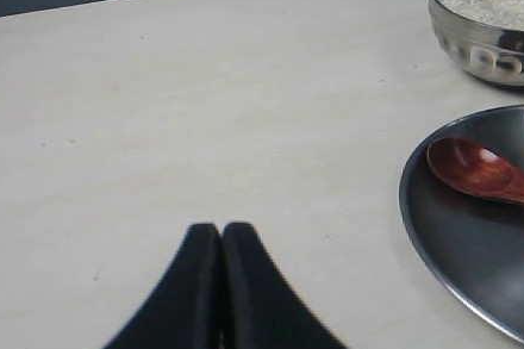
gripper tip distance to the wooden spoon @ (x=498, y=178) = 29cm.
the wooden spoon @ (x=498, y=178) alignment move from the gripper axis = Right 17cm and down 9cm.
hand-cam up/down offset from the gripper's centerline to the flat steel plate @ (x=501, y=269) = Down 12cm.
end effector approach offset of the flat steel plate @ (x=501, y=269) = 16cm.
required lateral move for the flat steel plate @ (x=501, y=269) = Right.
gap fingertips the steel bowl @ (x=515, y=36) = 35cm.
